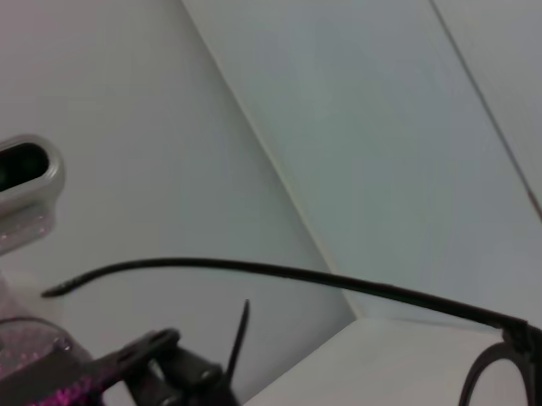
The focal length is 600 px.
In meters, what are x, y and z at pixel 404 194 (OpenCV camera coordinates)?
(0.136, -0.009, 0.607)

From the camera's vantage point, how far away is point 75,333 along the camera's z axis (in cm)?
70.8

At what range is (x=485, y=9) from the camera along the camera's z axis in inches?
16.30

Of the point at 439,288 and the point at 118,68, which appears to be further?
the point at 118,68

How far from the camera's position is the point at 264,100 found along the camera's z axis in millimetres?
756

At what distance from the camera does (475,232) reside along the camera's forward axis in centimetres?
54.5

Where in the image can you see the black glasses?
[385,288]

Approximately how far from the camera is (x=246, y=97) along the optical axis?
2.583 feet

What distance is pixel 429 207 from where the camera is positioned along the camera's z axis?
0.582m

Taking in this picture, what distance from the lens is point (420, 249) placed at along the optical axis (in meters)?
0.633

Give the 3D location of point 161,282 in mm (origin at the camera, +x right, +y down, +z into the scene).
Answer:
(-136, 99, 749)

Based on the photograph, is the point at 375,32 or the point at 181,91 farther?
the point at 181,91

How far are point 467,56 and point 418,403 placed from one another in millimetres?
321

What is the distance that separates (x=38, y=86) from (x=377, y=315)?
1.668ft

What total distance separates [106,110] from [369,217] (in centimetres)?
34.1

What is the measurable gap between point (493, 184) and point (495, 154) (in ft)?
0.100

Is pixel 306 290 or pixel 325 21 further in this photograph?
pixel 306 290

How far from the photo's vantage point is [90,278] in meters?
0.727
